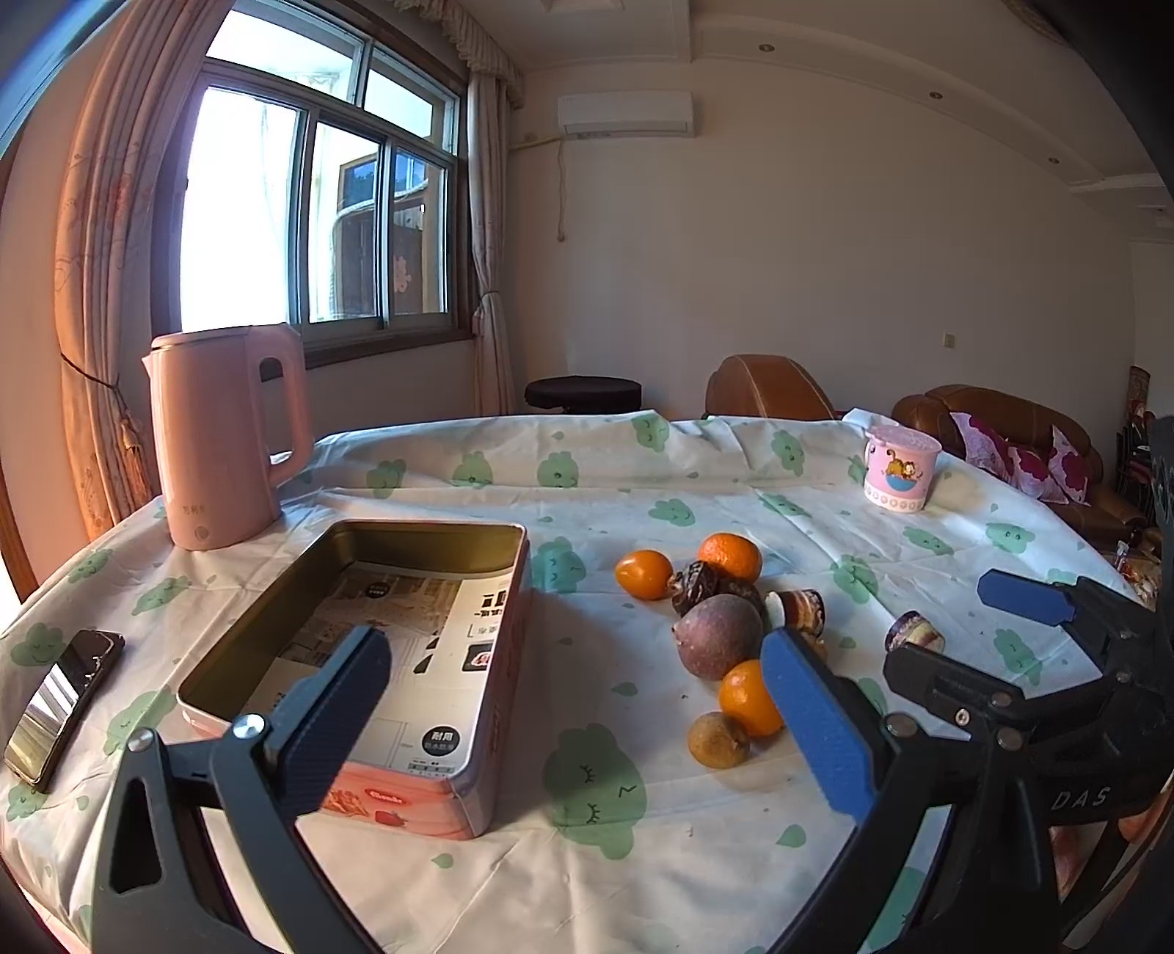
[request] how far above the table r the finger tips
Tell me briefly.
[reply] The fingertips are 0.096 metres off the table.
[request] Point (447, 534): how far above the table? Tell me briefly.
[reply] Measured up from the table, point (447, 534) is at 0.034 metres.
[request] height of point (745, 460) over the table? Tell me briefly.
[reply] Point (745, 460) is 0.023 metres above the table.
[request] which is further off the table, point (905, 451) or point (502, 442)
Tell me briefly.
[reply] Of point (905, 451) and point (502, 442), point (905, 451) is higher.
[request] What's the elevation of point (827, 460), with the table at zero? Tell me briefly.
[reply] Relative to the table, the height of point (827, 460) is 0.021 metres.
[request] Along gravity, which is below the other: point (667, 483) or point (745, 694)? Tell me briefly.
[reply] Of point (667, 483) and point (745, 694), point (667, 483) is lower.
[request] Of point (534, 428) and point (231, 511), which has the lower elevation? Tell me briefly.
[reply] Of point (534, 428) and point (231, 511), point (231, 511) is lower.
